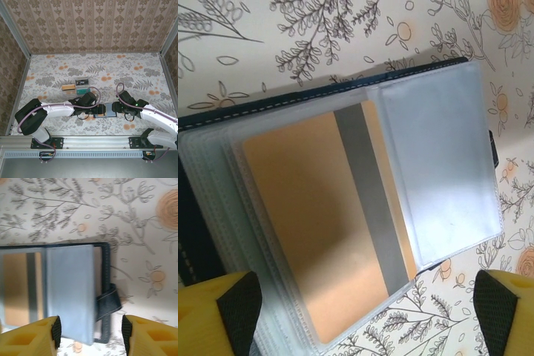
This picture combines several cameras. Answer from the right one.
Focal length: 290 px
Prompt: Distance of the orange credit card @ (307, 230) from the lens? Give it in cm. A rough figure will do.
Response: Roughly 11 cm

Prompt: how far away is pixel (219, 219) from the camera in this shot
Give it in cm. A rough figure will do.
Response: Roughly 9 cm

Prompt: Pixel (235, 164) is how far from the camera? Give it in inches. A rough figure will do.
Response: Roughly 4 in

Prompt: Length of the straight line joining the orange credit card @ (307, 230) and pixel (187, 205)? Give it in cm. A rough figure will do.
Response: Roughly 4 cm

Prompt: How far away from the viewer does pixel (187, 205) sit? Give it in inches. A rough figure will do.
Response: Roughly 4 in

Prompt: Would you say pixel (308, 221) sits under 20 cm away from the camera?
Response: Yes

